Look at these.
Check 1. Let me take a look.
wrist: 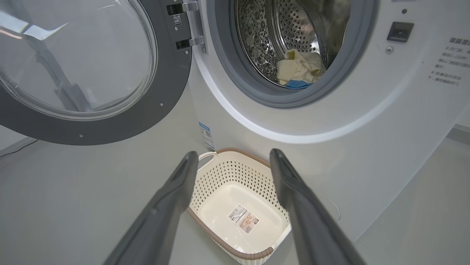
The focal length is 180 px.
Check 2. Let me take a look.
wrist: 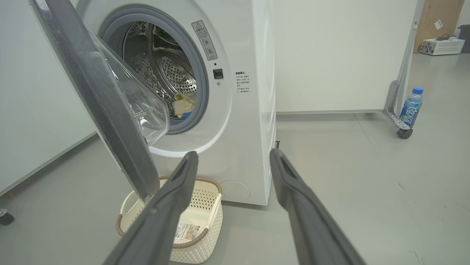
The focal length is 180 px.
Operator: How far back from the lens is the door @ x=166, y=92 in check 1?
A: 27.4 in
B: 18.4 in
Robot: B: 18.4 in
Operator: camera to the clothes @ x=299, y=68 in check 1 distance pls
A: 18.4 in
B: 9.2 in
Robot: A: 18.4 in
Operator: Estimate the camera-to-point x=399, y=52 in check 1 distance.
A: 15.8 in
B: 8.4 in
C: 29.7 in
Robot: B: 8.4 in
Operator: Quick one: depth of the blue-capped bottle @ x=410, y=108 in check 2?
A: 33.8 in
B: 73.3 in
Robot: A: 33.8 in
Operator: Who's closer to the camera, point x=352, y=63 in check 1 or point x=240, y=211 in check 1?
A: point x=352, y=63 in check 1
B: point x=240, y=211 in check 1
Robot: A: point x=352, y=63 in check 1
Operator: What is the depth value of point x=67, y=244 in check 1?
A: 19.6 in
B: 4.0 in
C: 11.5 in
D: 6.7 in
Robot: A: 19.6 in
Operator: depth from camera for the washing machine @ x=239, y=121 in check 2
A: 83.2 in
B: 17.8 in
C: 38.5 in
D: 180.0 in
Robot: B: 17.8 in
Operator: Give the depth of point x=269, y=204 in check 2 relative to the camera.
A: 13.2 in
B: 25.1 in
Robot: B: 25.1 in
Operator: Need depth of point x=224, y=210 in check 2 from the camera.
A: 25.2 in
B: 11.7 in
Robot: A: 25.2 in
